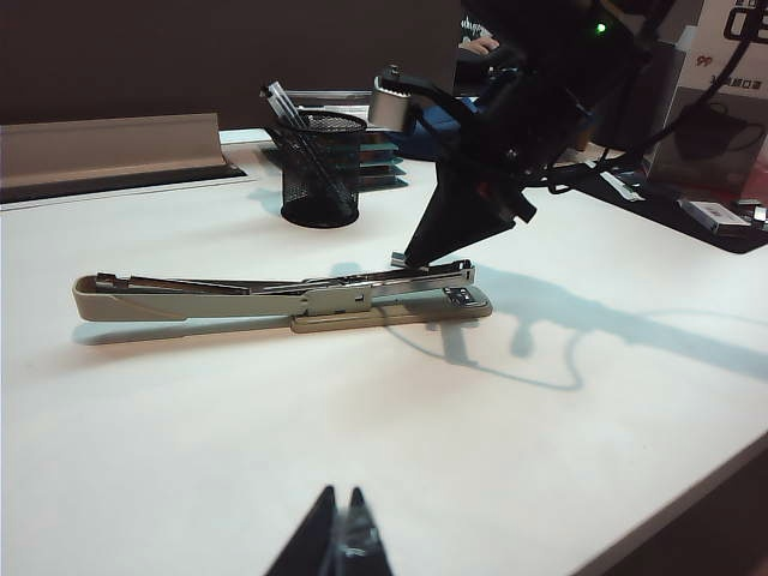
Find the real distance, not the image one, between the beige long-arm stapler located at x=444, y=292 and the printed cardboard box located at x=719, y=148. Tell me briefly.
Looks like 50.3 cm.
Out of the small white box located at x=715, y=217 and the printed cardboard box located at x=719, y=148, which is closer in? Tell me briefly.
Should be the small white box.
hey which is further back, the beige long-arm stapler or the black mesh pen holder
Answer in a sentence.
It would be the black mesh pen holder.
